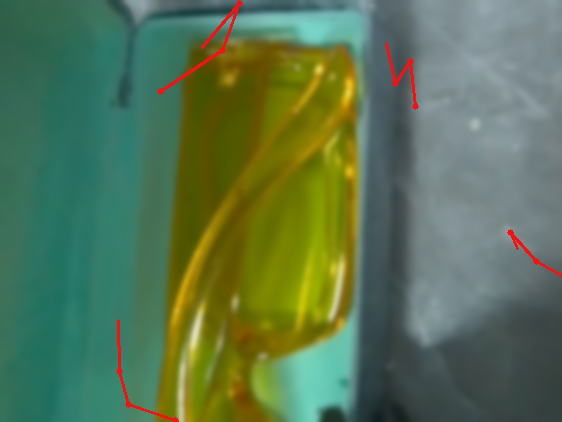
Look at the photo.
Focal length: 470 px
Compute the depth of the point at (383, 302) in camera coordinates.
~3.7 inches
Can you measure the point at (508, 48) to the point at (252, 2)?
~2.1 inches
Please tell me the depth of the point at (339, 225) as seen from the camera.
~3.6 inches
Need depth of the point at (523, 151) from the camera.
~3.2 inches
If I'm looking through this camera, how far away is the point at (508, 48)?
~3.2 inches
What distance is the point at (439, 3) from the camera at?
~3.5 inches
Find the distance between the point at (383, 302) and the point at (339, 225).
~0.7 inches
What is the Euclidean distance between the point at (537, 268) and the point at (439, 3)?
~2.0 inches
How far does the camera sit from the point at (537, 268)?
~3.2 inches
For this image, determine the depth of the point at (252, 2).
~4.0 inches
